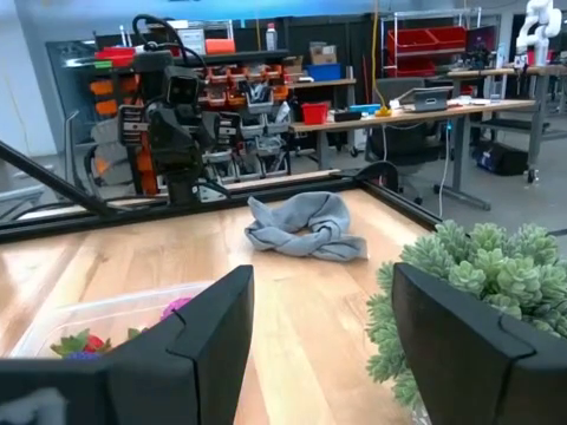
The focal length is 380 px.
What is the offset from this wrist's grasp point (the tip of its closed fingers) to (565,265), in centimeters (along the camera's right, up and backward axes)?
(14.2, -0.9, -9.6)

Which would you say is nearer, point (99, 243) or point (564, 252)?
point (99, 243)

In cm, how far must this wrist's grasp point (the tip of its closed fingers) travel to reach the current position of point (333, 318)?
30.1

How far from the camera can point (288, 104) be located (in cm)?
251.6

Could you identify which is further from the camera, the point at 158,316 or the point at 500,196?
the point at 500,196

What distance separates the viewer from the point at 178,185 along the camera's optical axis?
2.401 ft

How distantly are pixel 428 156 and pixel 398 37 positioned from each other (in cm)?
170.8

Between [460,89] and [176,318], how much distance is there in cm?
450.5

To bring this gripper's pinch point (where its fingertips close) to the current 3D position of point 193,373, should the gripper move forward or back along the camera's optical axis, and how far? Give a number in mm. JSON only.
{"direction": "back", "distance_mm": 51}

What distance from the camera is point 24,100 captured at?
4.61 meters

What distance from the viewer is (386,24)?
4164 millimetres

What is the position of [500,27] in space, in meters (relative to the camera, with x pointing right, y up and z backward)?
(2.333, 1.993, -4.082)

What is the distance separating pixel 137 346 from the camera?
0.201 ft

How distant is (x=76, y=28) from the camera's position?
14.899ft

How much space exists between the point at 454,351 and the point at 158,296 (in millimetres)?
344

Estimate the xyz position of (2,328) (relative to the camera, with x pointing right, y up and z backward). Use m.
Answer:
(-0.315, -0.131, -0.426)

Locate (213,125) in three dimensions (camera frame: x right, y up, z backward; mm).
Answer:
(-104, 128, -566)

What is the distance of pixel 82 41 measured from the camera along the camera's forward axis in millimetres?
4580

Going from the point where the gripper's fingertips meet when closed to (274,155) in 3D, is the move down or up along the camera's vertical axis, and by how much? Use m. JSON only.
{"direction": "up", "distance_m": 0.386}

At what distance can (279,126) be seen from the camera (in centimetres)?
237.2

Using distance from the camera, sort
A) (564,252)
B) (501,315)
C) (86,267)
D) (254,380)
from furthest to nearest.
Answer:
1. (564,252)
2. (86,267)
3. (254,380)
4. (501,315)

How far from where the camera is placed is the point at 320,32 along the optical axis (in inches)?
168.77

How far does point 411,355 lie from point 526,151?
4258mm

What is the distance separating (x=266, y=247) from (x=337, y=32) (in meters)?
4.33

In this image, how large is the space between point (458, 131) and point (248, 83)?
187.3cm

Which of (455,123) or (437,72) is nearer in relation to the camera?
(455,123)

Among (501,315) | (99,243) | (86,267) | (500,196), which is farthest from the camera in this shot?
(500,196)
